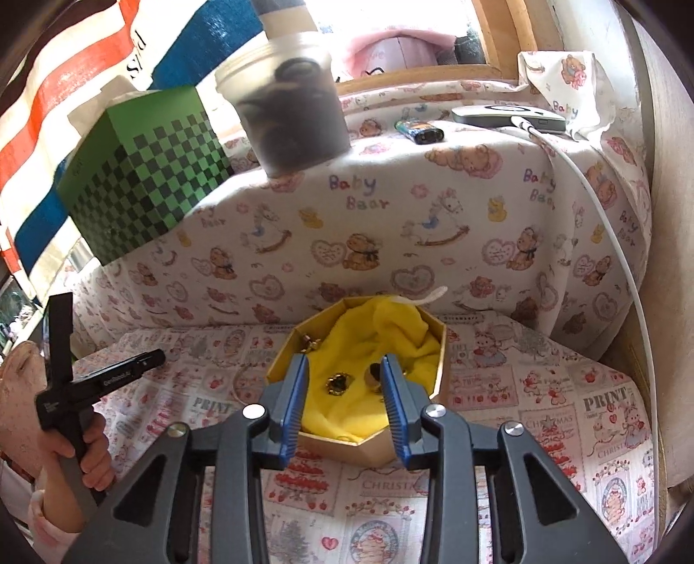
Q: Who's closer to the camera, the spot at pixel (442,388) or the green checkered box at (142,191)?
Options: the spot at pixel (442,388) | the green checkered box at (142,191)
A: the spot at pixel (442,388)
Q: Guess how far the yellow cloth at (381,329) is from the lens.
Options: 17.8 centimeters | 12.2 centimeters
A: 17.8 centimeters
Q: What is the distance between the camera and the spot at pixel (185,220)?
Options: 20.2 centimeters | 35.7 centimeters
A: 20.2 centimeters
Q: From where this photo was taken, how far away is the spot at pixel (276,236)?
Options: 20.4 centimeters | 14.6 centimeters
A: 20.4 centimeters
